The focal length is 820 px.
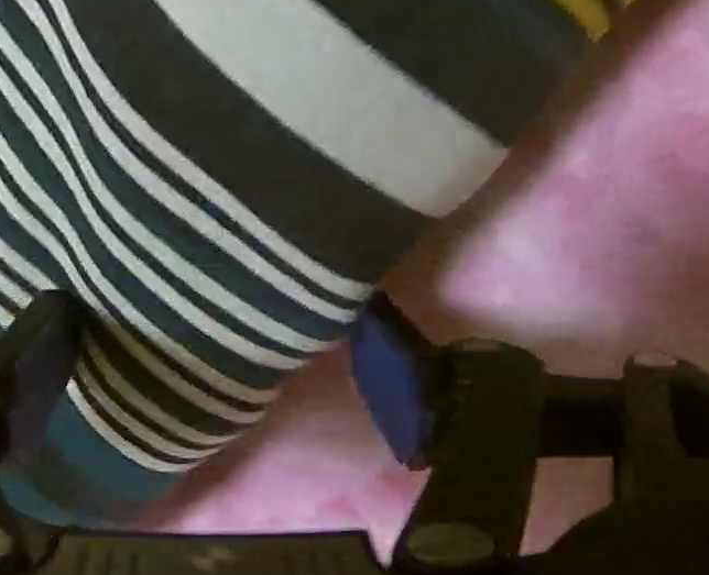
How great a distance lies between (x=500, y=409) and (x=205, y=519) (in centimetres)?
12.1

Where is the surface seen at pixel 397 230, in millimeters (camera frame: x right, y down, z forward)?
(7, -9, 138)

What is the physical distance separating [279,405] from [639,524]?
125 mm

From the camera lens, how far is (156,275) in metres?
0.141

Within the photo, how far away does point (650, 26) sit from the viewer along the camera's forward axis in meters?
0.154

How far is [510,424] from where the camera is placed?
88 mm

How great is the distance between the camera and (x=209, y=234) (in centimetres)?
13.7

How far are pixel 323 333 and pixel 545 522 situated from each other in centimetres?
6.0

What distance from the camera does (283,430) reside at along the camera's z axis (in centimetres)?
18.5

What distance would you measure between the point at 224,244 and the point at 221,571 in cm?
7.8

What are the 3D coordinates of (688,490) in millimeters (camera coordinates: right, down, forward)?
(33, 21, 74)

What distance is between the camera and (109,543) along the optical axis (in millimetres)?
67

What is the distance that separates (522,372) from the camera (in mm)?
100

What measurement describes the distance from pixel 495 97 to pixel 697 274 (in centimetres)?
5.9

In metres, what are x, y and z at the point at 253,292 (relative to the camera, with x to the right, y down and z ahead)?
(-0.017, 0.001, 0.139)

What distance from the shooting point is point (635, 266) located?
15.5cm

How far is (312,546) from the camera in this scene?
2.78 inches
